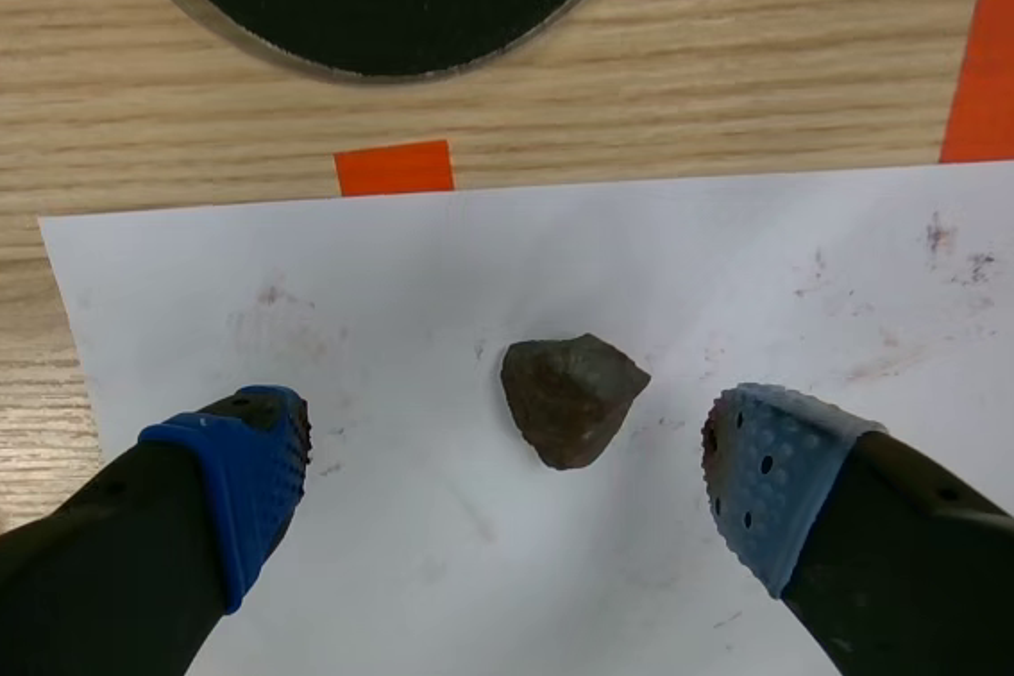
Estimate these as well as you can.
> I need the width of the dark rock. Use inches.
1.0 inches
